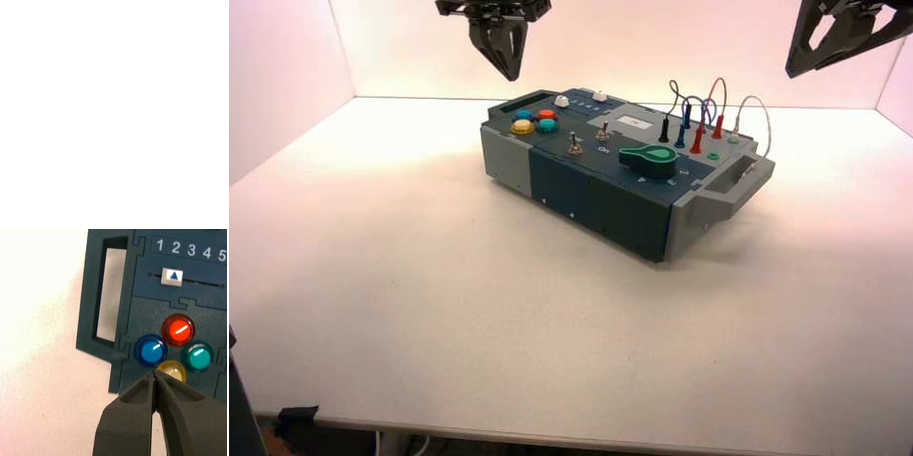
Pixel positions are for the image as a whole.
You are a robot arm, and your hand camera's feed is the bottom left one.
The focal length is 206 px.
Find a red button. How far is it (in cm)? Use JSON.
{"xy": [178, 329], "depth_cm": 19.4}
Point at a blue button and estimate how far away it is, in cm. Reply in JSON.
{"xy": [150, 351], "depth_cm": 19.5}
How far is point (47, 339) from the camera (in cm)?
28.4
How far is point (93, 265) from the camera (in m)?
0.19
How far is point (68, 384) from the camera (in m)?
0.29
